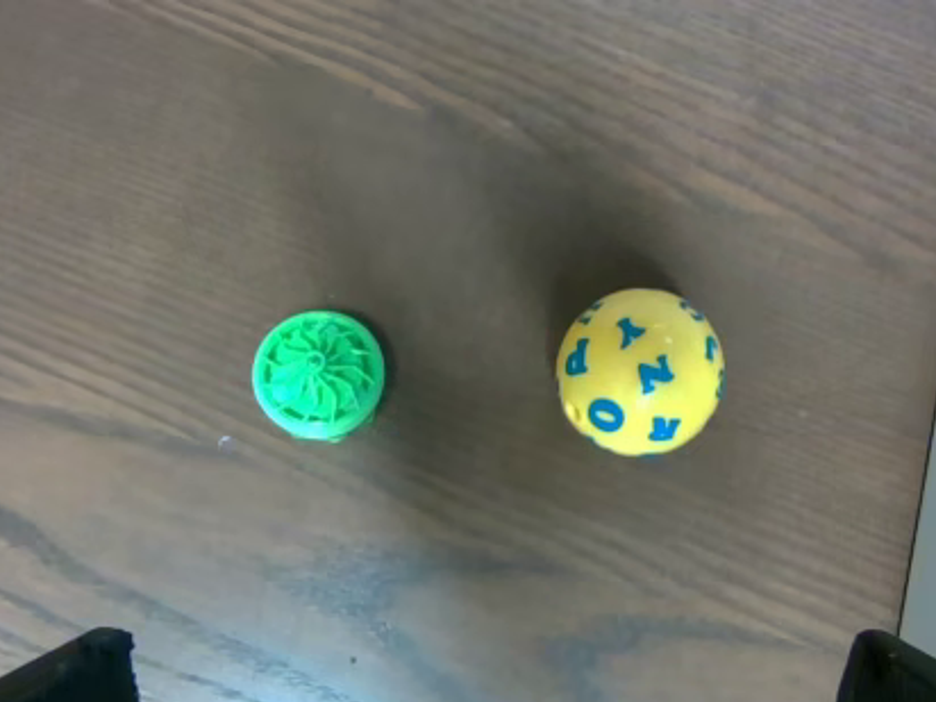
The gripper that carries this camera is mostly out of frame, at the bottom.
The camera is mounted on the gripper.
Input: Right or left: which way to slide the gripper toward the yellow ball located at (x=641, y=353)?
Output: It's right for the yellow ball located at (x=641, y=353).
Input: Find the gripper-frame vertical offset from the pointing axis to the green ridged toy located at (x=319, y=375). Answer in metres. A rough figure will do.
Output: The up/down offset of the green ridged toy located at (x=319, y=375) from the tool axis, in gripper coordinates, is 0.04 metres down.
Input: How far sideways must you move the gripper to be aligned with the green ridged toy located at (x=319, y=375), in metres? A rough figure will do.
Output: For the green ridged toy located at (x=319, y=375): 0.06 metres left.
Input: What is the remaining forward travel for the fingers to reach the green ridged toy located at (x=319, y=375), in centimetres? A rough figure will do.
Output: Something like 19 centimetres.
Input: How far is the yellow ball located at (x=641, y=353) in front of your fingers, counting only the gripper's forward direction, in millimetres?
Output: Roughly 175 millimetres ahead of the tips.
